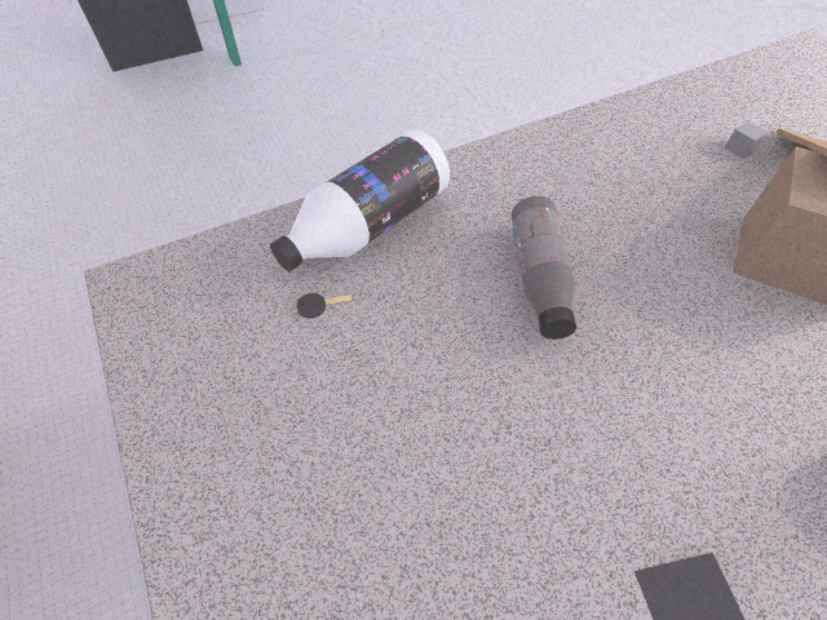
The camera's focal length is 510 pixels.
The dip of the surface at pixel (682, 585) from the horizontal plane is 10 degrees.
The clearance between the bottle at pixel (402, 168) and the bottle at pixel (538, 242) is 7.1 cm.
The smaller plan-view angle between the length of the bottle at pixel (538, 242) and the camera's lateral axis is 89 degrees.
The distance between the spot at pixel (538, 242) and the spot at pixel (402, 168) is 14.3 cm.
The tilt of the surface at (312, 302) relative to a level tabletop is 0 degrees.
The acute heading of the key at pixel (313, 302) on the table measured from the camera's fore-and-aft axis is 68 degrees.
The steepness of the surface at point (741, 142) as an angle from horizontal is 89 degrees.
